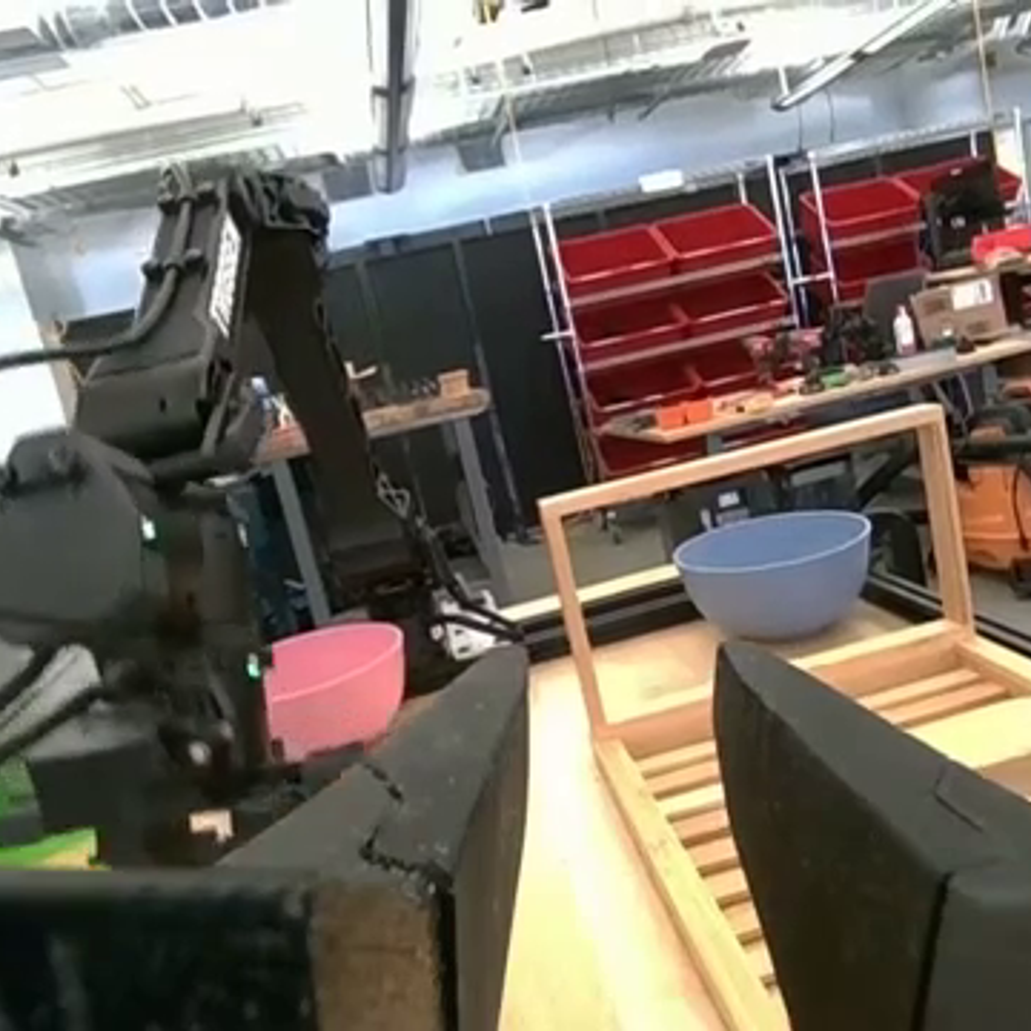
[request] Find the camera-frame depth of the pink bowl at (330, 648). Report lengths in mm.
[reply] In this image, the depth of the pink bowl at (330, 648) is roughly 739mm.
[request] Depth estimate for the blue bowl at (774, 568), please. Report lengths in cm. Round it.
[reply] Along the camera's viewing axis, the blue bowl at (774, 568) is 66cm out.
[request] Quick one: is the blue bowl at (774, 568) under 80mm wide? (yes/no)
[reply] No
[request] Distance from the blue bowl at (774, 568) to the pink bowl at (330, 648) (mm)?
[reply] A straight line from the pink bowl at (330, 648) to the blue bowl at (774, 568) would be 350mm long.
